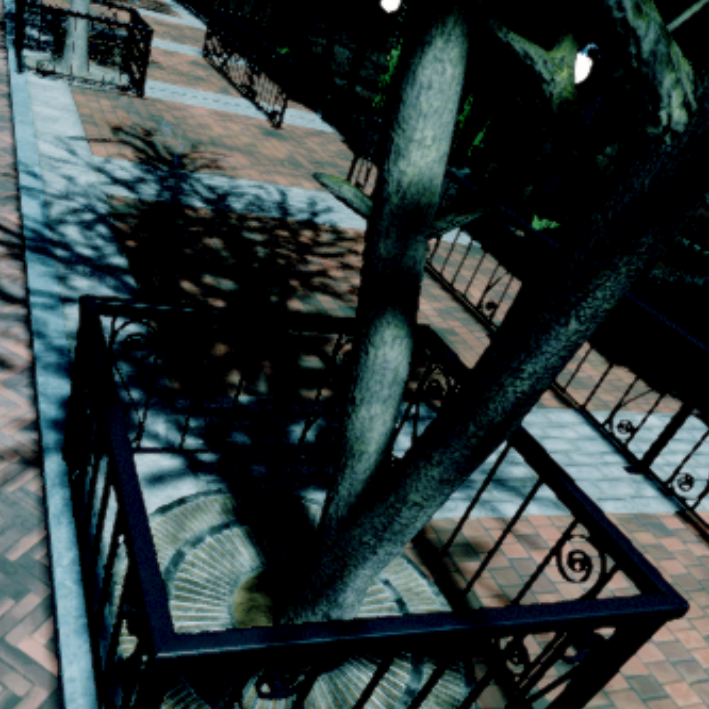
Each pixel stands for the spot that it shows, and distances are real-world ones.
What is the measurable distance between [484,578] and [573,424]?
7.93ft

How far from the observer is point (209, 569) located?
331 cm

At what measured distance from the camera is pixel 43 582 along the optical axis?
3.04m

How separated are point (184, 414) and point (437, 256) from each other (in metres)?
5.33

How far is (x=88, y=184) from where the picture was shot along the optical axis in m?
7.37

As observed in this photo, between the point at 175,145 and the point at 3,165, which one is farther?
the point at 175,145

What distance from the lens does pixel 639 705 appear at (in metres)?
3.67

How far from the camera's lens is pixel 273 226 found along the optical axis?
812cm

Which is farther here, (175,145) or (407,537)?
(175,145)

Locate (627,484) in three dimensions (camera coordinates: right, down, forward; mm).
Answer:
(1990, 1020, 5570)

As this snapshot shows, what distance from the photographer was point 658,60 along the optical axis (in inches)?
68.6

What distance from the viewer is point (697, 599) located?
15.2ft

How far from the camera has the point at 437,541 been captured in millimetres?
4211

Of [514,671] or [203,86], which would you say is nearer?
[514,671]

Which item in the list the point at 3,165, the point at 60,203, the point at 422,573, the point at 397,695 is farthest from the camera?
the point at 3,165

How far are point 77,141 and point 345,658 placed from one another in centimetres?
763

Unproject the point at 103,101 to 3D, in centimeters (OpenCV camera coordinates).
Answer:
(-402, -397, 1063)

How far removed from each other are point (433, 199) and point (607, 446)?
4161 mm

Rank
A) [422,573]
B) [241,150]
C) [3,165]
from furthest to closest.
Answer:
[241,150]
[3,165]
[422,573]

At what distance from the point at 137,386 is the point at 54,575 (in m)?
1.74

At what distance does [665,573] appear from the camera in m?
4.76

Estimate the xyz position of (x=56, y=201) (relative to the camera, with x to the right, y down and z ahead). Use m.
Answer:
(-3.06, -1.56, 6.69)

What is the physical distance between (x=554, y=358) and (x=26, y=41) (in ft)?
45.2
